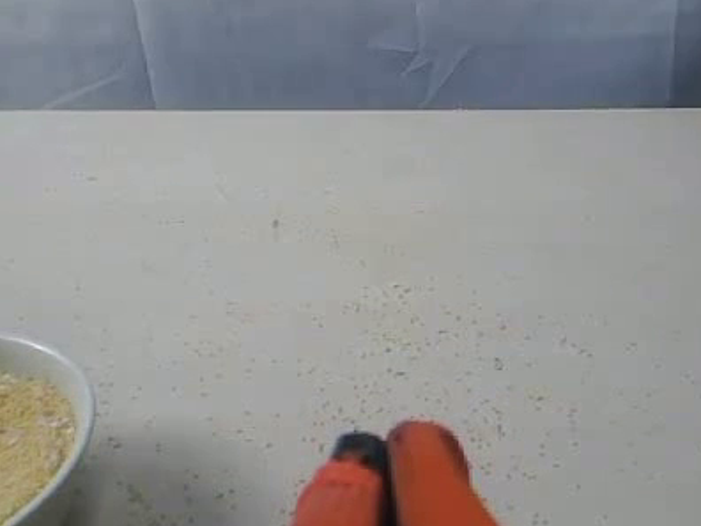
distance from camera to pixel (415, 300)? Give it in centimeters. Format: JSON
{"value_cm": 47}
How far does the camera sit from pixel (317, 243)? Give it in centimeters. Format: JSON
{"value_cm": 52}
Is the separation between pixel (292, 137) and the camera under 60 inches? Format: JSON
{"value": true}
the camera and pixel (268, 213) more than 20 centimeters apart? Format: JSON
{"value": true}
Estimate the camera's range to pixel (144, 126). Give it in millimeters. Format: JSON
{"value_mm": 671}
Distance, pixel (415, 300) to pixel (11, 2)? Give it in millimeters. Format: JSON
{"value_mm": 530}
